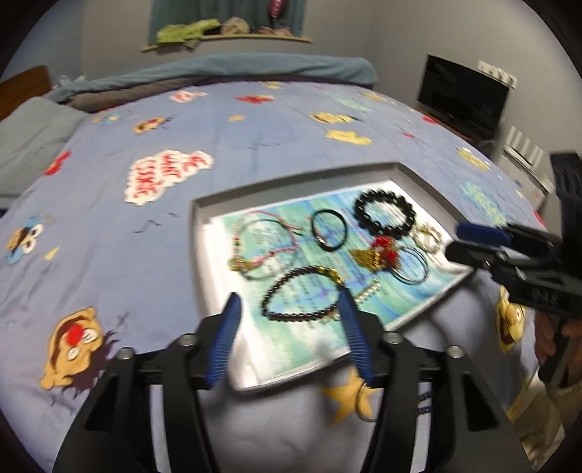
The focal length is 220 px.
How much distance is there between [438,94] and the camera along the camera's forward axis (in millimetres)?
1109

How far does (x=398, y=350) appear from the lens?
67 mm

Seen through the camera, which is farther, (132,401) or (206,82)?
(206,82)

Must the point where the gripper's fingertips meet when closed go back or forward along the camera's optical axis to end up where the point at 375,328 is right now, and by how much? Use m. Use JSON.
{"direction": "back", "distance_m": 0.047}

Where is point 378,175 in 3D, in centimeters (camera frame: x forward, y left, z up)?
(30.0, -12.8, 9.6)

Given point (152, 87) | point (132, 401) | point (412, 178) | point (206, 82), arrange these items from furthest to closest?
1. point (206, 82)
2. point (152, 87)
3. point (412, 178)
4. point (132, 401)

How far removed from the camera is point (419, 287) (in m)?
0.191

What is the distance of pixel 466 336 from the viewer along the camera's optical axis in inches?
6.19

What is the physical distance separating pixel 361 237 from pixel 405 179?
14.1cm

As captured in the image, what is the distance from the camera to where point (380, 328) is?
83 mm

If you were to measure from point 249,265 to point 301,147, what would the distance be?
0.857ft

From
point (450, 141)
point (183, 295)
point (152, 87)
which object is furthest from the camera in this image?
point (152, 87)

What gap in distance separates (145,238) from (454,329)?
0.339m

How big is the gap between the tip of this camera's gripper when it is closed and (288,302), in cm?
5.2

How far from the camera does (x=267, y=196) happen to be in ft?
0.832

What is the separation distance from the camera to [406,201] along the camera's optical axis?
0.268 metres

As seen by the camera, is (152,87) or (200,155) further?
(152,87)

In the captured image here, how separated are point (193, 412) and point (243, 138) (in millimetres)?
438

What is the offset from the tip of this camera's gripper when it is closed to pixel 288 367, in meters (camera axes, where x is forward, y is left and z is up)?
(0.012, 0.001, -0.056)

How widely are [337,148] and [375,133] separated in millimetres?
174

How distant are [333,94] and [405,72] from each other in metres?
1.317

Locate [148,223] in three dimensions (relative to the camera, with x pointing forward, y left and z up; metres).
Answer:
(0.230, 0.171, 0.020)

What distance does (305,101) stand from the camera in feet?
2.062

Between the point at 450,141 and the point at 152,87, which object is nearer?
the point at 450,141

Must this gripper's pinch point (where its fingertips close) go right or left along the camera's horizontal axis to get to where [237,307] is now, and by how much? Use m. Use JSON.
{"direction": "left", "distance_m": 0.027}

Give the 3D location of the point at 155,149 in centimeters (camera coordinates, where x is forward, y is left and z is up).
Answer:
(35.8, 26.7, 18.0)

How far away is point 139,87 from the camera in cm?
65.4
